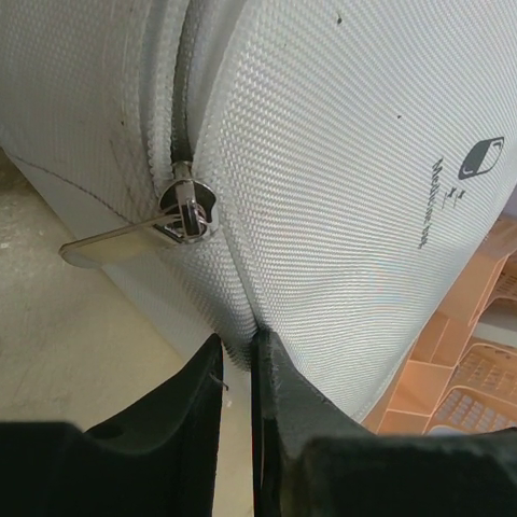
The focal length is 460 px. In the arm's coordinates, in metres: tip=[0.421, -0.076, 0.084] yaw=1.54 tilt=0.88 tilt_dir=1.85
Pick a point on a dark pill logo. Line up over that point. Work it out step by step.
Dark pill logo: at (479, 162)
Going straight down, the gripper lands at: (245, 341)
Gap right in the picture ≈ 0.131 m
Gap up in the picture ≈ 0.027 m
Picture right, in the arm's axes = (cos(yaw), sin(yaw)) = (cos(1.54), sin(1.54)) = (0.031, 1.000)
Picture up, in the arm's axes = (-sin(yaw), cos(yaw)) = (-1.000, 0.031)
Move = gap right × picture right + gap up × picture up = 0.131 × (0.031, 1.000) + 0.027 × (-1.000, 0.031) = (-0.023, 0.132) m
Target = tip + move = (0.421, -0.076) + (-0.023, 0.132) = (0.398, 0.056) m
Length of the move = √((-0.023)² + 0.132²) = 0.134 m
Lined up to begin with (within 0.02 m)? 0.134 ≥ 0.02, so no
